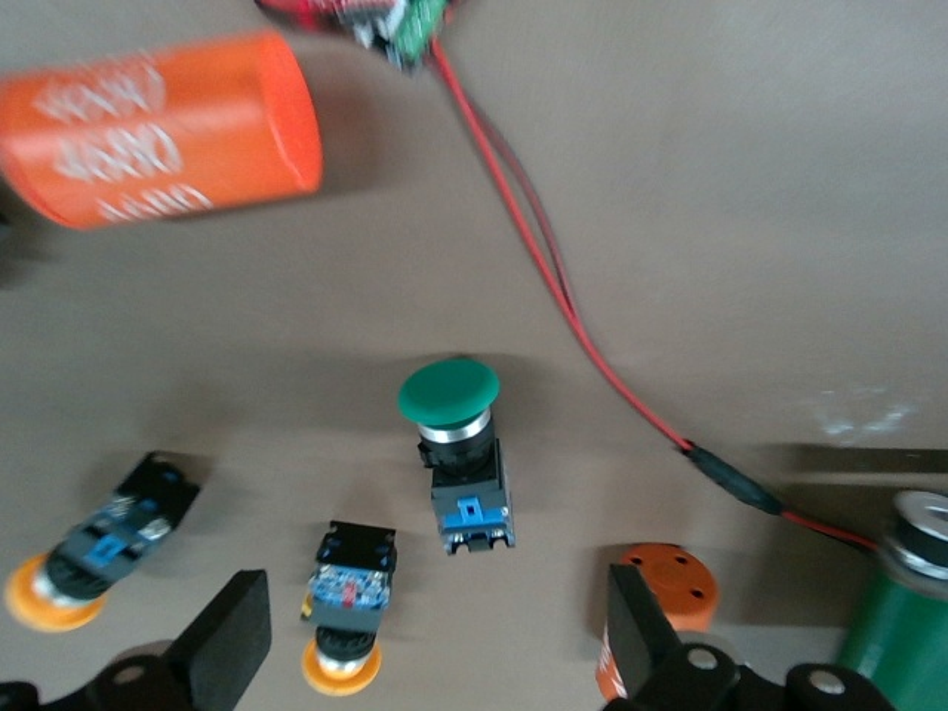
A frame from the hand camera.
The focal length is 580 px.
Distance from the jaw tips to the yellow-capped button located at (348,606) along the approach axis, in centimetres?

9.3 centimetres

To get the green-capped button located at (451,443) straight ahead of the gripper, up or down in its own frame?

up

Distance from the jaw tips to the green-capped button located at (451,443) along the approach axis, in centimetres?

5.5 centimetres

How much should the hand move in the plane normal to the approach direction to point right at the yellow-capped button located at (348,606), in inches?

left: 1.9 inches, down: 2.3 inches

